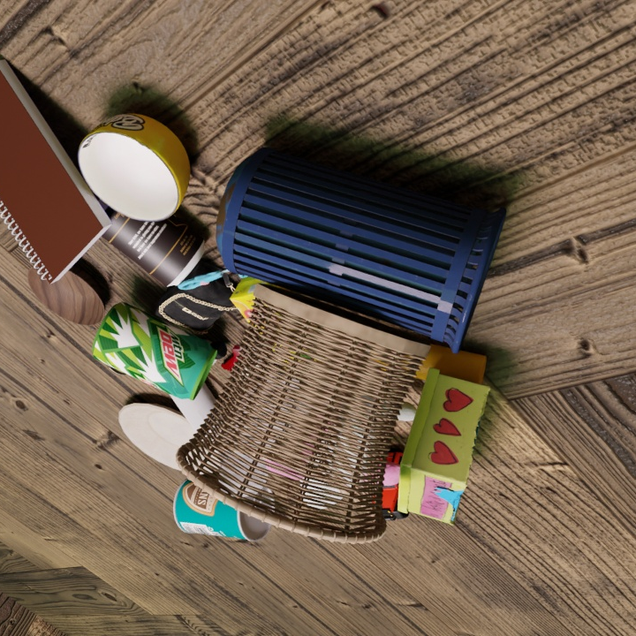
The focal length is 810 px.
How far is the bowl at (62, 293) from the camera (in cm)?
112.2
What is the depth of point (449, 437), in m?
0.91
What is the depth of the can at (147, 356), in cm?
105.0
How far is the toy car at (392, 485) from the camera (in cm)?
111.9
